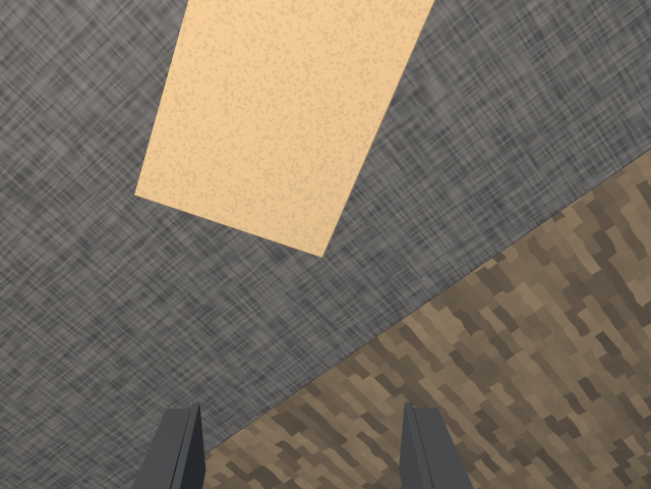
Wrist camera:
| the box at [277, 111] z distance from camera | 333 millimeters. |
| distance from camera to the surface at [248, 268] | 450 millimeters. |
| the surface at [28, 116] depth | 394 millimeters. |
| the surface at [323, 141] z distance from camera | 342 millimeters. |
